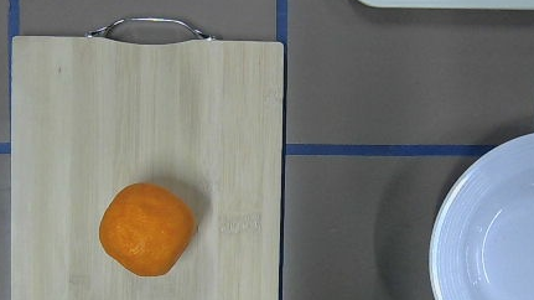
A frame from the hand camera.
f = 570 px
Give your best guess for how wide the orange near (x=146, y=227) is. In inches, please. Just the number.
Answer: 2.8
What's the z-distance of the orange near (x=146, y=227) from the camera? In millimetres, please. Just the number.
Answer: 446
